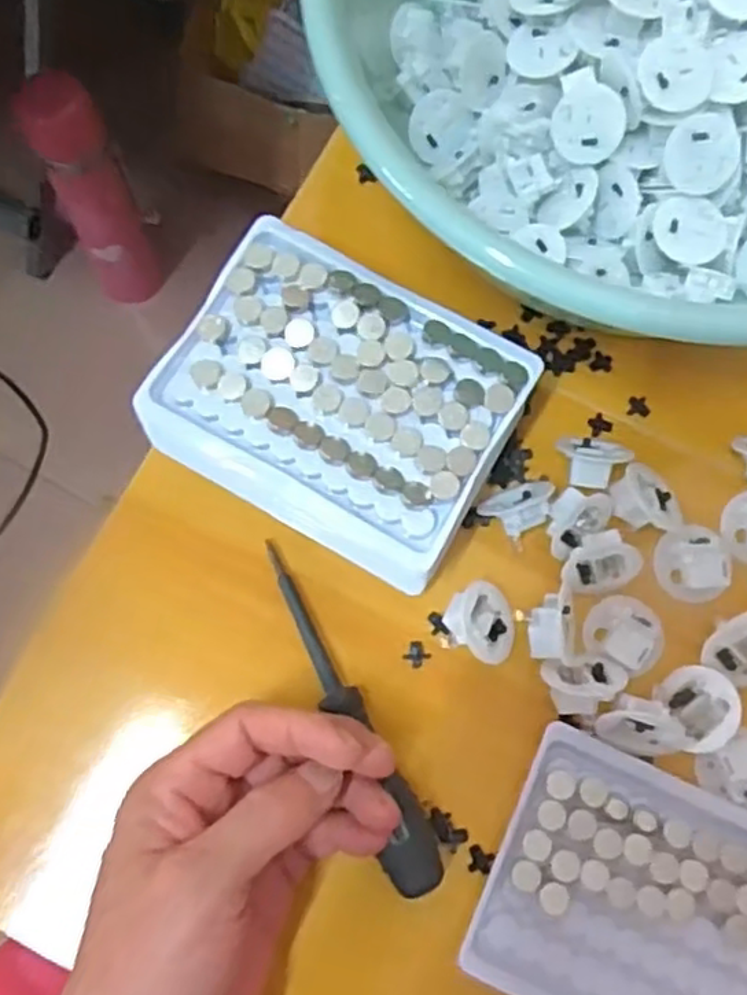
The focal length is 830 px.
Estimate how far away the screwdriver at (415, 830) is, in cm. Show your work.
Edge pixels: (273, 542), (411, 898)
True span across the line of sight ≈ 15.0 cm
Apparent span = √((411 − 273)² + (898 − 542)²) = 382 px
Distance from the camera = focal length × true span / apparent span = 830 × 15.0 / 382 = 32.6 cm
